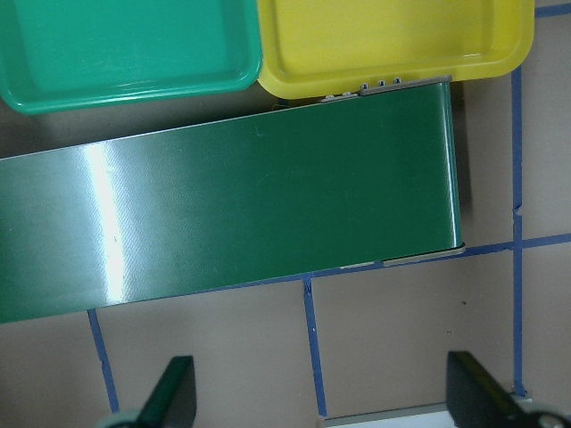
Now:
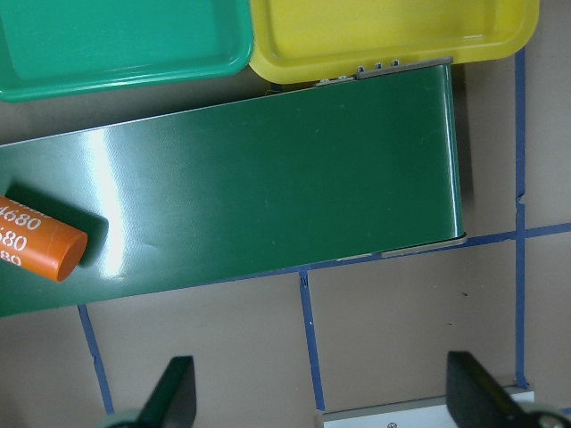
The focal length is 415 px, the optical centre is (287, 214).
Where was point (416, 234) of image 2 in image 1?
[416, 244]
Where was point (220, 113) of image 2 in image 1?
[230, 127]
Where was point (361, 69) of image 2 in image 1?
[365, 86]
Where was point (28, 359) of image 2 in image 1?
[37, 363]
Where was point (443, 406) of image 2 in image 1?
[444, 412]
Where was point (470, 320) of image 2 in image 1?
[469, 328]
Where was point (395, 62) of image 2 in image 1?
[397, 80]
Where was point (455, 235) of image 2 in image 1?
[454, 245]
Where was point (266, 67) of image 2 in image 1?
[273, 83]
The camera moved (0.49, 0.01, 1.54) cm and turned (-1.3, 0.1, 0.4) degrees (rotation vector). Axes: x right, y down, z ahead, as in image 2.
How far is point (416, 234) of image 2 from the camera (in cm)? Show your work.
Match in image 1: (416, 244)
Lens distortion: small
Corrected for the turn = (416, 244) rotated by (1.3, -0.1, -0.4) degrees = (415, 234)
Parallax in x = 415 - 416 = -1 px, too small to triangulate
Depth by eye ≈ 36.7 cm
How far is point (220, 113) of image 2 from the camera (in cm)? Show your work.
Match in image 1: (230, 127)
Lens distortion: small
Corrected for the turn = (230, 127) rotated by (1.3, -0.1, -0.4) degrees = (228, 118)
Parallax in x = 228 - 220 = 8 px, too small to triangulate
Depth by eye ≈ 34.0 cm
